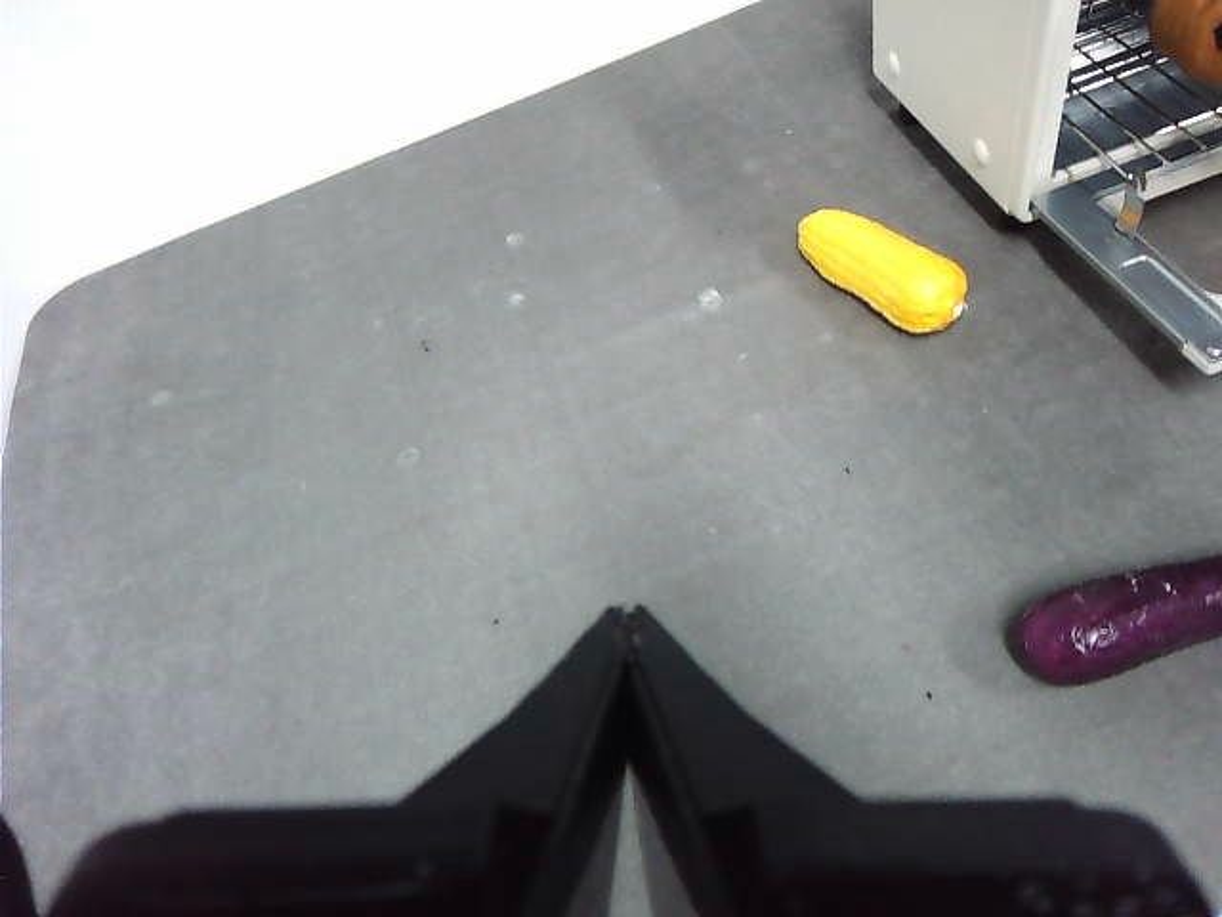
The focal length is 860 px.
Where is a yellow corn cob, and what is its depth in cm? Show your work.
Position in the image: (905, 281)
Edges: (864, 301), (897, 234)
Apparent size = sqrt((897 - 864)^2 + (301 - 234)^2) = 75 px
Real size ≈ 4.5 cm
Depth = focal length * real size / apparent size = 860 * 4.5 / 75 = 51.6 cm
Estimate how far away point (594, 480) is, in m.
0.530
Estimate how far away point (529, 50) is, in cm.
79.0
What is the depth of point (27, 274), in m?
0.782
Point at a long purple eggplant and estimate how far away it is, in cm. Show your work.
Position in the image: (1096, 629)
Edges: (1110, 578), (1135, 666)
Apparent size = sqrt((1135 - 1110)^2 + (666 - 578)^2) = 91 px
Real size ≈ 3.9 cm
Depth = focal length * real size / apparent size = 860 * 3.9 / 91 = 36.9 cm
